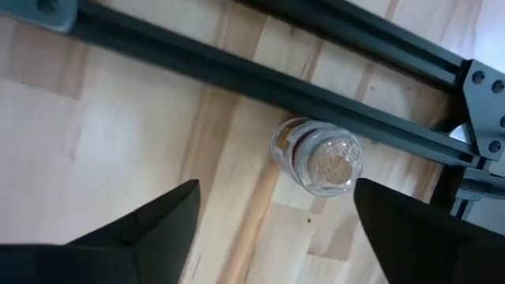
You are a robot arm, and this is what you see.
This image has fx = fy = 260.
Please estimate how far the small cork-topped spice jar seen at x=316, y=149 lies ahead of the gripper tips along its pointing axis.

around 2.5 centimetres

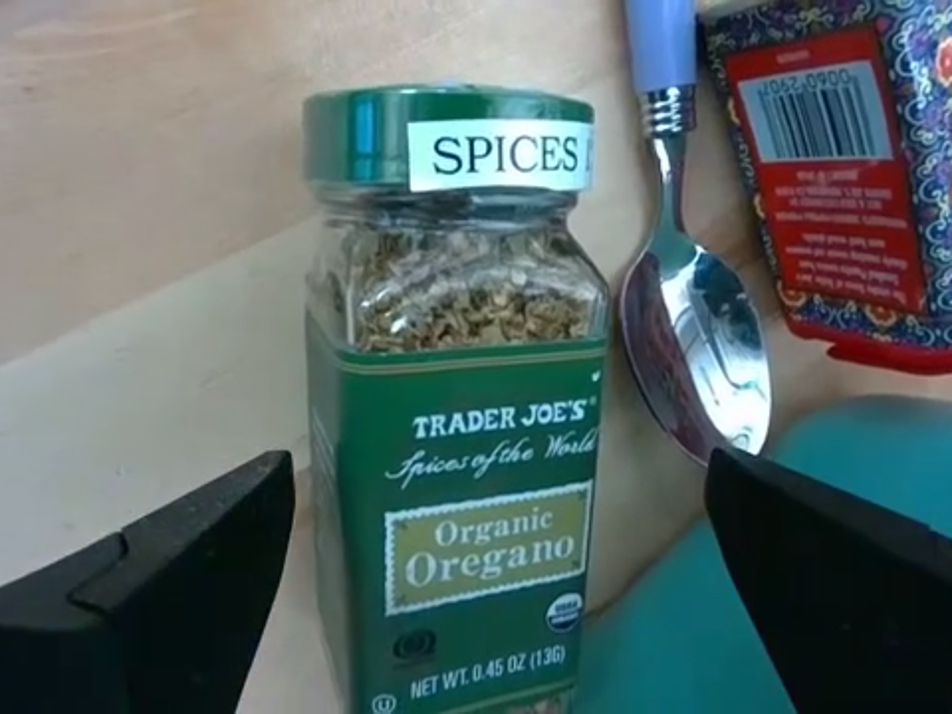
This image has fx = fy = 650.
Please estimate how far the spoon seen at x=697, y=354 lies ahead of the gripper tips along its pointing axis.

around 3.0 centimetres

